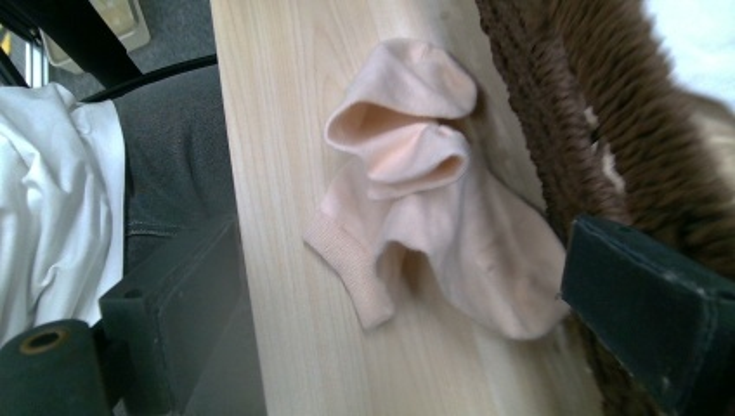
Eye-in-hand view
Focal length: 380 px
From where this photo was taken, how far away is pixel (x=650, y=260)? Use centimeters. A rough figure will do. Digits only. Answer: 7
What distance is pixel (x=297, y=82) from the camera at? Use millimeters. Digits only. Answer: 238
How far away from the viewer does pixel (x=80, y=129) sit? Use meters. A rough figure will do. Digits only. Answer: 0.32
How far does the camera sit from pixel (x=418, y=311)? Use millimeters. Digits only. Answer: 186
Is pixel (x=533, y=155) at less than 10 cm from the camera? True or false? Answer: false
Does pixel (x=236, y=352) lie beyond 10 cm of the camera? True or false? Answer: true
